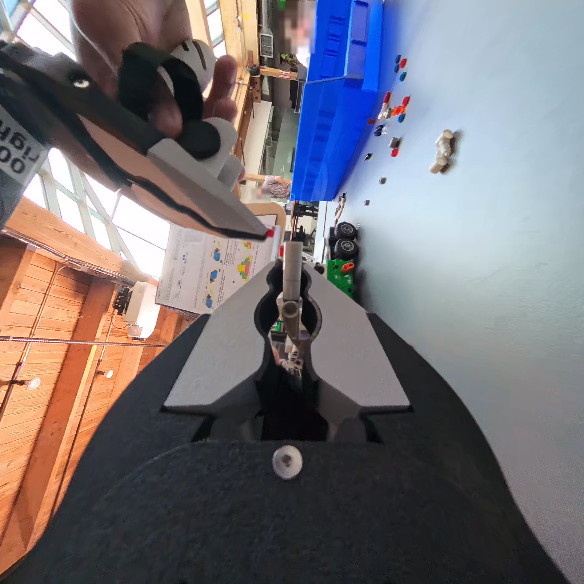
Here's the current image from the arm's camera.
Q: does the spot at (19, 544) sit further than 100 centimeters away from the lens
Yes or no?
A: yes
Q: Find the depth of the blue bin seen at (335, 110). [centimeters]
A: 36.3 centimeters
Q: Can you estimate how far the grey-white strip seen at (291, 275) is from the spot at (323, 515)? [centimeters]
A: 7.4 centimeters
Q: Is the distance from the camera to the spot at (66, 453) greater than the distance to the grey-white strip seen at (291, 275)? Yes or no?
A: yes
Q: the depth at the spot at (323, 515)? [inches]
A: 1.7 inches
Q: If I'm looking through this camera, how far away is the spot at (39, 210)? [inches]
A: 80.8 inches
